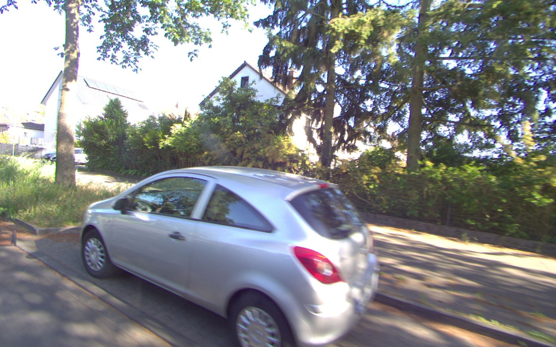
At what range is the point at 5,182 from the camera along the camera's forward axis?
23.2 feet

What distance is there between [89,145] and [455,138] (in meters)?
19.0

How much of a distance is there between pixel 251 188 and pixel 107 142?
52.5 feet

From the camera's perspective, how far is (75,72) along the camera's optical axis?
21.9ft

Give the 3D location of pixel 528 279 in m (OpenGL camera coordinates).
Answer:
(3.92, -1.49, -4.50)

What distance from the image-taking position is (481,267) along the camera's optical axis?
4.94 metres

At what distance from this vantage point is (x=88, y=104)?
32.1 m

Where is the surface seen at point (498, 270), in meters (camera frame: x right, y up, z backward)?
(3.67, -1.44, -4.78)

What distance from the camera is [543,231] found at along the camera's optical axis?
6.63 metres

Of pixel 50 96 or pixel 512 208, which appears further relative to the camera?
pixel 50 96

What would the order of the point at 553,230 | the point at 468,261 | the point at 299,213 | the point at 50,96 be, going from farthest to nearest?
the point at 50,96, the point at 553,230, the point at 468,261, the point at 299,213

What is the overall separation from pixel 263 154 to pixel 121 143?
31.9ft

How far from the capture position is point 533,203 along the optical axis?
6.46 meters

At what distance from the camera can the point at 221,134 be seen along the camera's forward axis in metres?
12.7

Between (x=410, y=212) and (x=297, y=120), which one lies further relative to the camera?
(x=297, y=120)

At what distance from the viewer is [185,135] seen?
11905mm

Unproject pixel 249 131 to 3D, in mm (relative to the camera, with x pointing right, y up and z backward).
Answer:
(-1234, 2005, -11830)

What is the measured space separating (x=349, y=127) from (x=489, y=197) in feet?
27.4

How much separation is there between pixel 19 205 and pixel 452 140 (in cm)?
1360

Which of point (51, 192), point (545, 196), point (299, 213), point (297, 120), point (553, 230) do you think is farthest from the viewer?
point (297, 120)

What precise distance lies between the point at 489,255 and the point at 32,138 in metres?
52.6

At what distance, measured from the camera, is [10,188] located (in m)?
6.49
